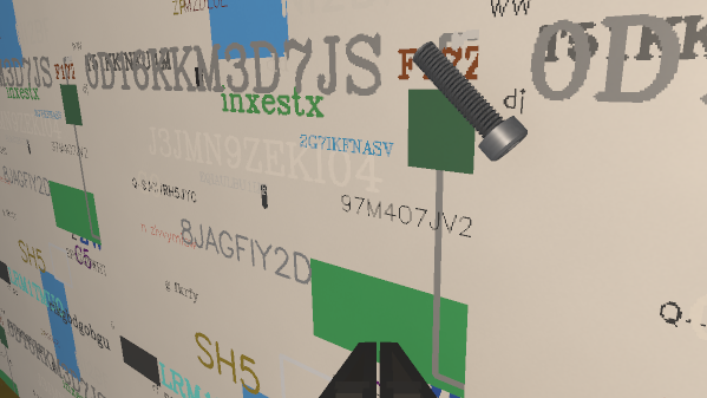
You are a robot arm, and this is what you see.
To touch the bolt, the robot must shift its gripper 0.019 m right, 0.068 m up and 0.004 m forward.
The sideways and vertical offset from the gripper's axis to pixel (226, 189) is 0.052 m left and 0.023 m up.
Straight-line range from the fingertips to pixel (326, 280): 0.027 m.
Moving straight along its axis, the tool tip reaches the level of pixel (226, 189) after 0.049 m.
